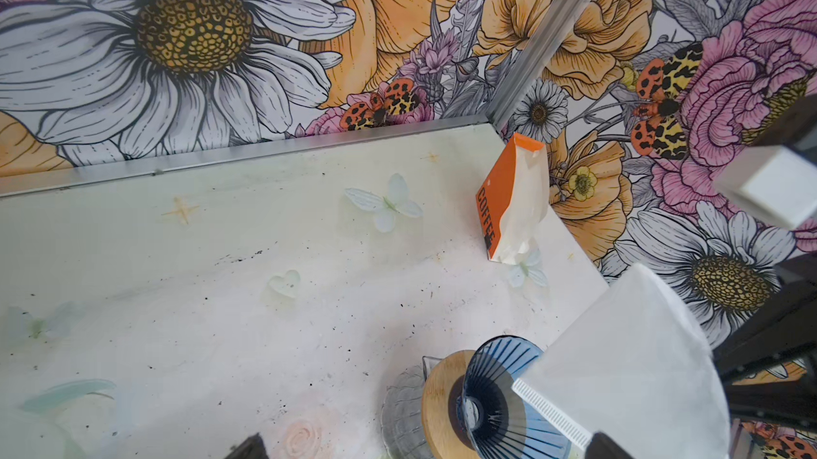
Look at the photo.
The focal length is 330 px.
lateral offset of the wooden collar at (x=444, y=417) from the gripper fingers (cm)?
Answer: Probably 1.4 centimeters to the right.
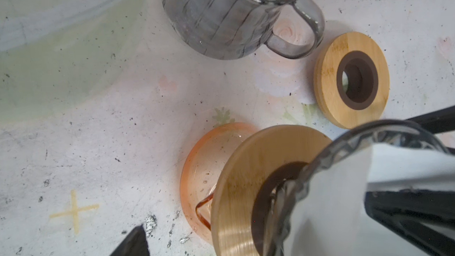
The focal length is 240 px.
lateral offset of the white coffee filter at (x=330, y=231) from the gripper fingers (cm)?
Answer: Probably 3.1 centimeters to the right.
